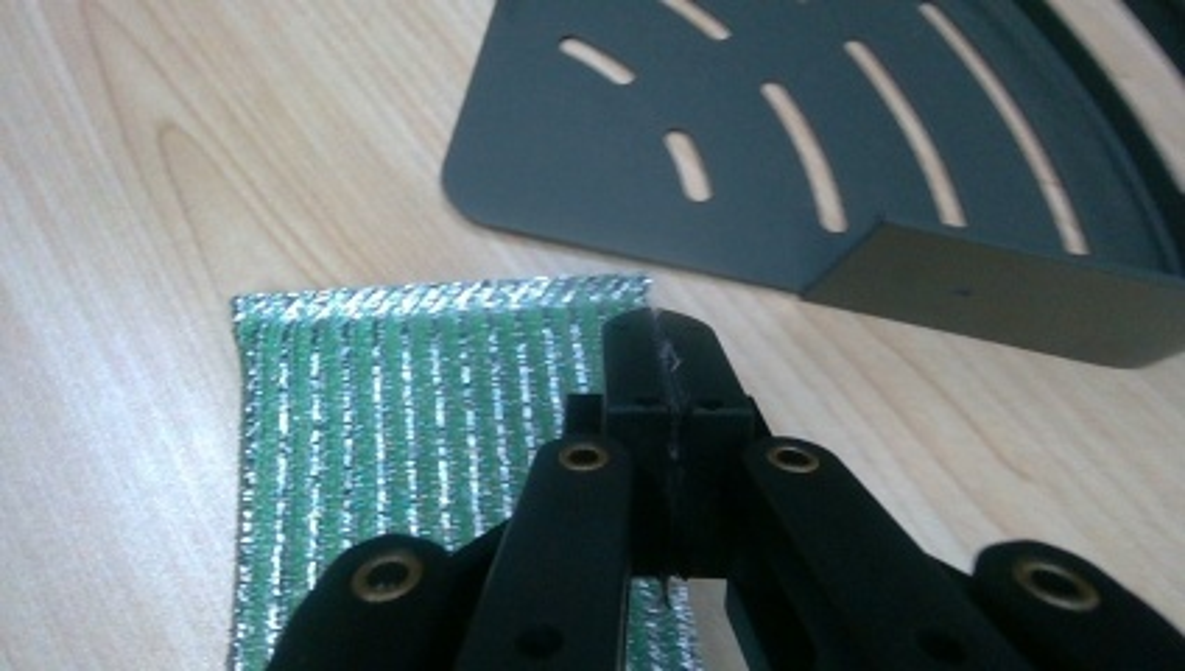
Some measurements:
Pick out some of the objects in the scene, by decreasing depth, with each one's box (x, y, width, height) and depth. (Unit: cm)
black metal corner shelf: [444, 0, 741, 366], 19.2 cm
green silver scrubbing pad: [229, 277, 470, 394], 14.0 cm

